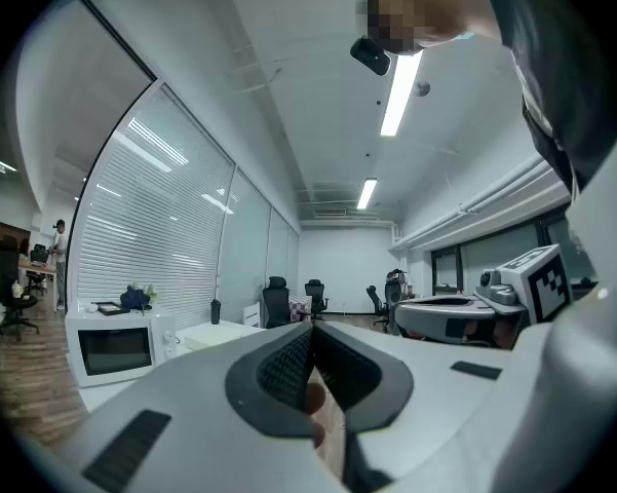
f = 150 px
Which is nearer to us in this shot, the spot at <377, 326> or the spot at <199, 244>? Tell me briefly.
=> The spot at <199, 244>, I think.
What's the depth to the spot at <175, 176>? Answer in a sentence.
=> It's roughly 0.8 meters from the lens.
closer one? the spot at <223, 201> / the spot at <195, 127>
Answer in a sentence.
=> The spot at <195, 127> is in front.
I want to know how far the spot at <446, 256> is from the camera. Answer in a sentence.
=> The depth is 2.9 meters.
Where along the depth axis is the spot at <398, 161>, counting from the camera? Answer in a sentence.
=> Its depth is about 2.5 meters.
